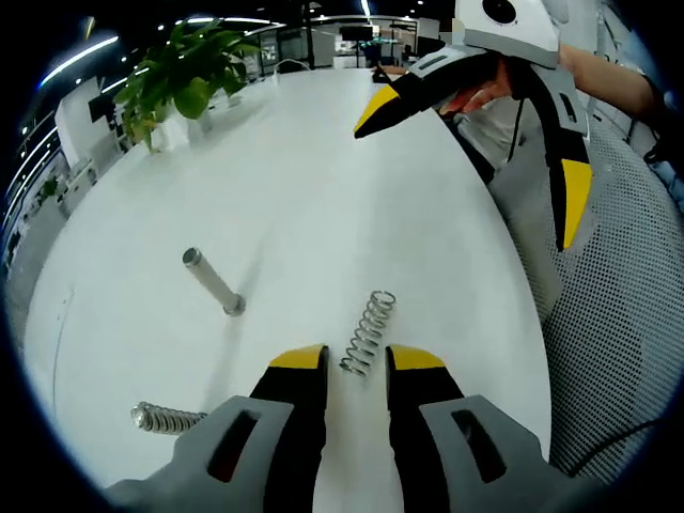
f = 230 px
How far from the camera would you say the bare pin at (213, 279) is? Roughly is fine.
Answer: about 11cm
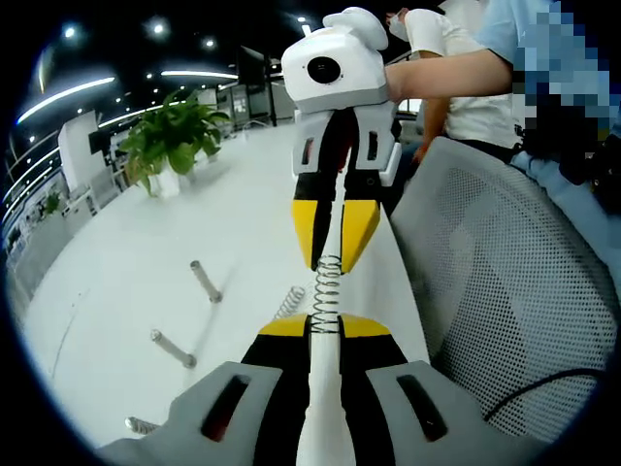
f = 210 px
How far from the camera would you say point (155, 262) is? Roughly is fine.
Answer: about 27cm
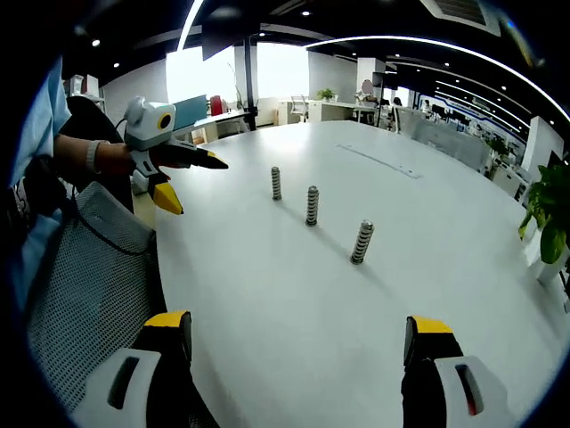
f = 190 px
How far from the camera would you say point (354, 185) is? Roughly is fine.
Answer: about 37cm
